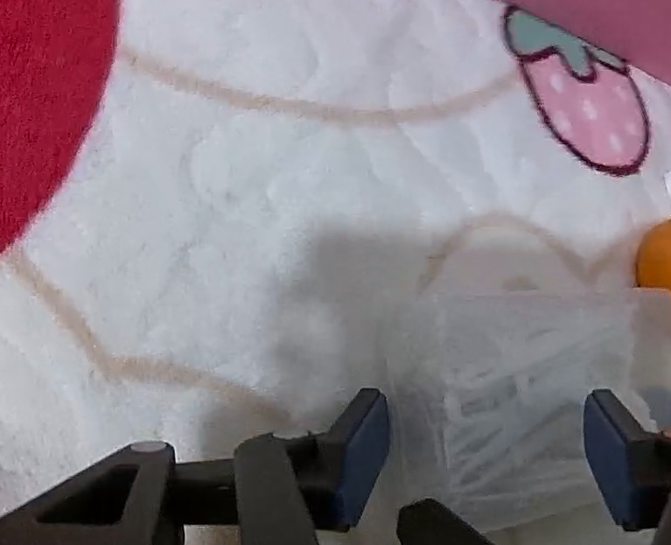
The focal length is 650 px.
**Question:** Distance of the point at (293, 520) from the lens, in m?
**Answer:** It's about 0.078 m away.

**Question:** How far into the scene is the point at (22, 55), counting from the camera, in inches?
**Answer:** Around 5.6 in.

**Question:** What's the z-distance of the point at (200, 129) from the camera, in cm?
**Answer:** It's 15.9 cm away.

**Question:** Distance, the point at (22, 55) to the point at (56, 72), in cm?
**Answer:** It's about 1.1 cm.

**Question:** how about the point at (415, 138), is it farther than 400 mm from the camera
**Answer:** No

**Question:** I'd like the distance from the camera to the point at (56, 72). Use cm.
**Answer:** Estimated at 14.6 cm.

